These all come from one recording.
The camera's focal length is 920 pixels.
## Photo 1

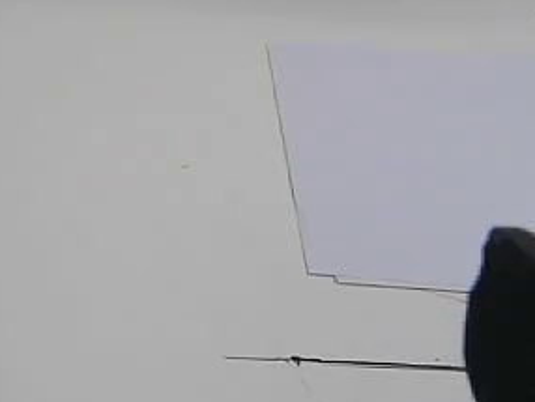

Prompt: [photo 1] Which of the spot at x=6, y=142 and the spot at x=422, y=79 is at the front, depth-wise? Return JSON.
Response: {"value": "spot at x=6, y=142"}

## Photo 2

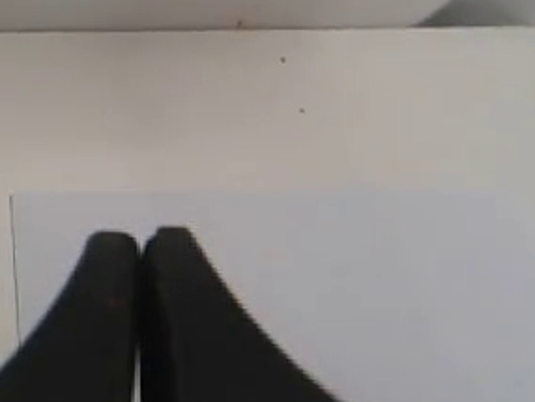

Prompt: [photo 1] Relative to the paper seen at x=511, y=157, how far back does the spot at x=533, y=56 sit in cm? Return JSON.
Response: {"value_cm": 9.9}

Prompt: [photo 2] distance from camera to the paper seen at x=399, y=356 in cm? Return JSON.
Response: {"value_cm": 50.8}

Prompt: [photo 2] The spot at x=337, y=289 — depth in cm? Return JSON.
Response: {"value_cm": 52.8}

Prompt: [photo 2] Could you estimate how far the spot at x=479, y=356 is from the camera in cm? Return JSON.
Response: {"value_cm": 52.4}

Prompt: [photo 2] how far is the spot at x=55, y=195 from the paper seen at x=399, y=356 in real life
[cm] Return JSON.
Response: {"value_cm": 20.3}

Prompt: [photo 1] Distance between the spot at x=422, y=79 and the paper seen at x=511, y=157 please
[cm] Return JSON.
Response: {"value_cm": 8.1}

